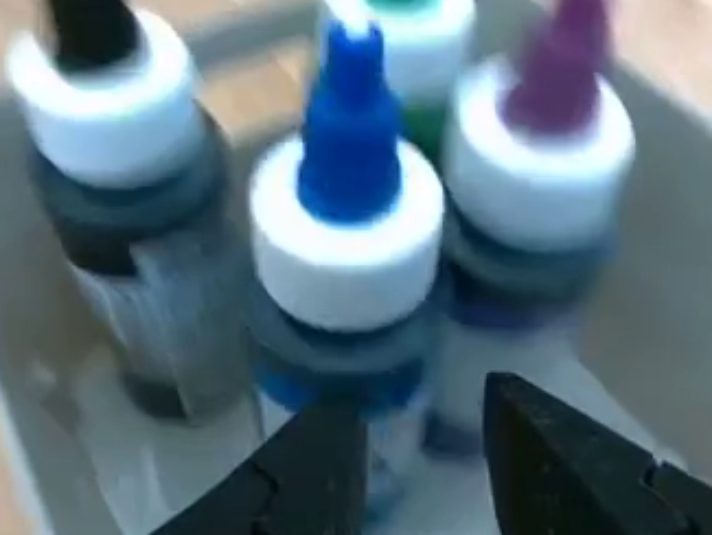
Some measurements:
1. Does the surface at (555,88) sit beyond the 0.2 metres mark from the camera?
no
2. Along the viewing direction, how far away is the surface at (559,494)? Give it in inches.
3.0
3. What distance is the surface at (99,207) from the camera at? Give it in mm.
122
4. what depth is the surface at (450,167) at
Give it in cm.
11.5
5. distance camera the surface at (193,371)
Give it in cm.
16.3
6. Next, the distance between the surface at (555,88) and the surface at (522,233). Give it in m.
0.023
